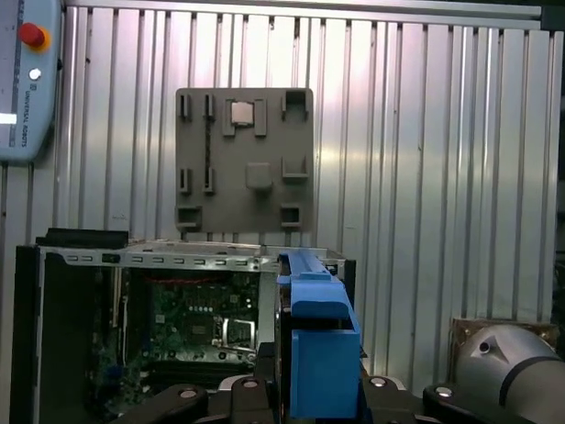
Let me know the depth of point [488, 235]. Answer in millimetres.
Roughly 562 mm.
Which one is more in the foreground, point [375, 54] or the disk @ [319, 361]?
The disk @ [319, 361].
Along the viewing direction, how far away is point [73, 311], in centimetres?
Roughly 46.8 cm.
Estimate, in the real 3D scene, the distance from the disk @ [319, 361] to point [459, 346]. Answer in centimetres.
Roughly 53.4 cm.
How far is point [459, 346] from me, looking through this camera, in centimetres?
Roughly 54.8 cm.
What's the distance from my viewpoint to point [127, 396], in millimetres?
Roughly 532 mm.
